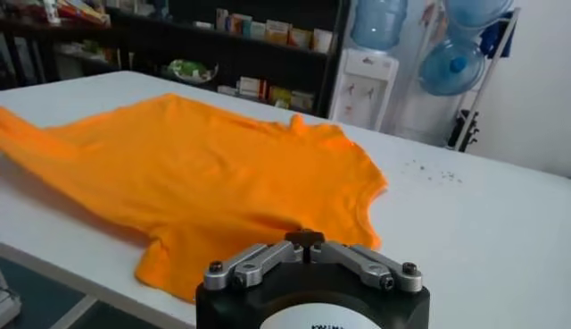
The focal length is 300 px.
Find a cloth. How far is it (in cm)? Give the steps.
Pixel: (196, 169)
Edges: (80, 205), (386, 182)
Apparent size = sqrt((386 - 80)^2 + (205 - 182)^2) = 307 px
True size: about 42.6 cm
Distance from the camera = focal length * true size / apparent size = 300 * 42.6 / 307 = 41.6 cm
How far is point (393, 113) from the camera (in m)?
1.878
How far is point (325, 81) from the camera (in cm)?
171.9
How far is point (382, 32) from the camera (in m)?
1.489
